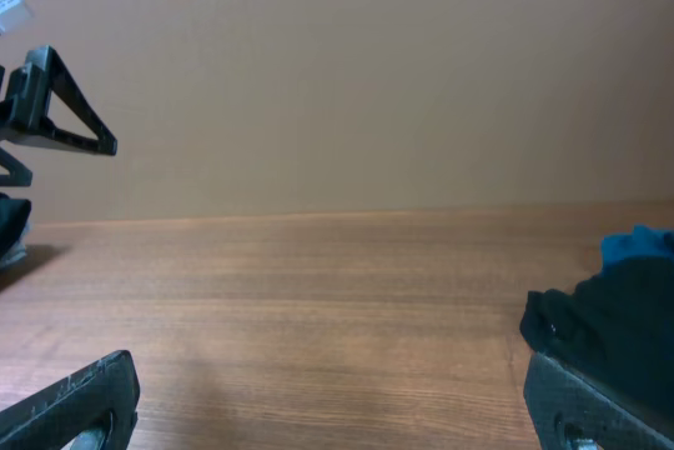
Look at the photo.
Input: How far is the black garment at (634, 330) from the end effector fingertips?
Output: 32.2 cm
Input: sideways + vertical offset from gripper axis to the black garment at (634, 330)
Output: right 22.9 cm and down 13.6 cm
